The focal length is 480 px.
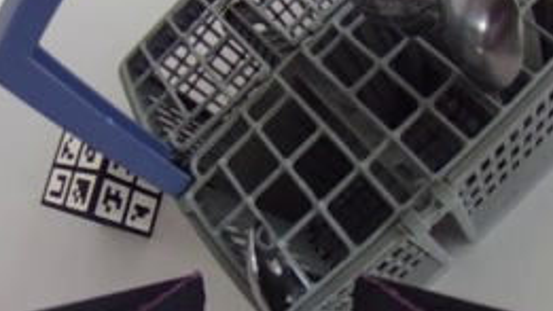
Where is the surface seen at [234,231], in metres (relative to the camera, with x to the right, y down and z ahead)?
(-0.014, 0.025, 0.153)

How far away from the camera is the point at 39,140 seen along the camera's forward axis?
44.5 cm

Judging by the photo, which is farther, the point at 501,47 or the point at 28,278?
the point at 28,278

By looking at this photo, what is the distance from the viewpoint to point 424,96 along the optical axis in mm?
142

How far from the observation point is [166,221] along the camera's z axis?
32.8cm

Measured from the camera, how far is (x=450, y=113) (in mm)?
135

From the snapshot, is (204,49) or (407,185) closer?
(407,185)

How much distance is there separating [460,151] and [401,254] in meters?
0.051

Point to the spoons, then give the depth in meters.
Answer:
(484, 26), 0.105 meters

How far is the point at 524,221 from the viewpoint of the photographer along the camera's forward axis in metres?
0.219

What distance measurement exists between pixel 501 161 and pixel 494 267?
83mm

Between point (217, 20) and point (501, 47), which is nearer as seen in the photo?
point (501, 47)

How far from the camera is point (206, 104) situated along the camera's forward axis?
178mm

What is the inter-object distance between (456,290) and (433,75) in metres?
0.131

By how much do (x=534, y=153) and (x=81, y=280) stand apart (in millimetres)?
328

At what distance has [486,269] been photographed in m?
0.220

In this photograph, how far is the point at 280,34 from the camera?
0.567 feet

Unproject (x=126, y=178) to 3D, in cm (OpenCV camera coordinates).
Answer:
(-9.9, 1.5, 30.5)
